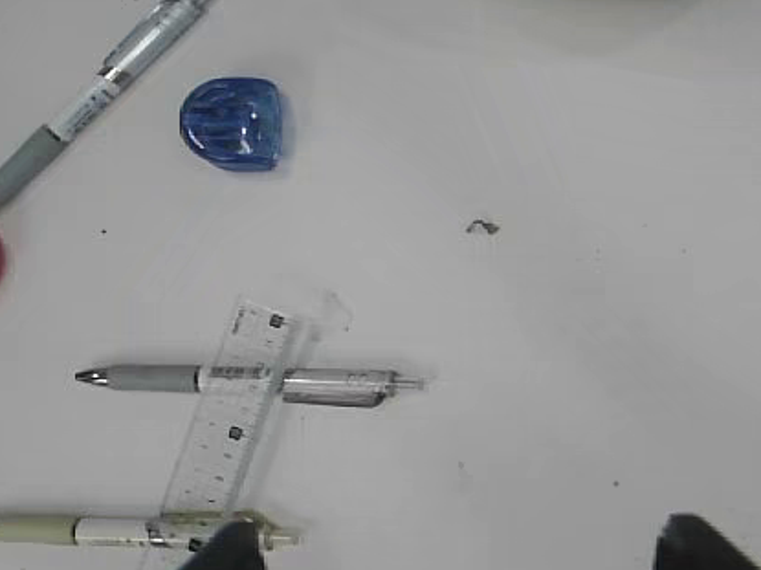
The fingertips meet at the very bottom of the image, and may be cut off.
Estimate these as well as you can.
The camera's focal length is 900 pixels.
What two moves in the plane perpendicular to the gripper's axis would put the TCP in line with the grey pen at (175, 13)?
The in-plane displacement from the gripper axis to the grey pen at (175, 13) amounts to 11.3 cm left and 4.6 cm up.
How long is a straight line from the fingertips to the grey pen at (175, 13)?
The grey pen at (175, 13) is 34.1 cm away.
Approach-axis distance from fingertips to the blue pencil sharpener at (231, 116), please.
The blue pencil sharpener at (231, 116) is 28.6 cm ahead.
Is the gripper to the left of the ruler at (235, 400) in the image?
Nope.
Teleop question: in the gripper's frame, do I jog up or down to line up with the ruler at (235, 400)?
In gripper coordinates, the vertical direction toward the ruler at (235, 400) is down.
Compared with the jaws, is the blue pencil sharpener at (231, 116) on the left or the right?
Left!
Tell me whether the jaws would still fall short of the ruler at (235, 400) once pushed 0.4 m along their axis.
Nope.
